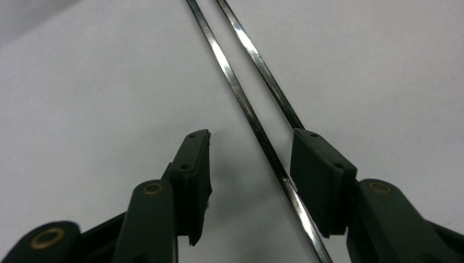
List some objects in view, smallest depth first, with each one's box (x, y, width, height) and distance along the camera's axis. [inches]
shiny metal rod: [216, 0, 88, 129]; 4.5 in
shiny metal rod: [186, 0, 146, 263]; 4.6 in

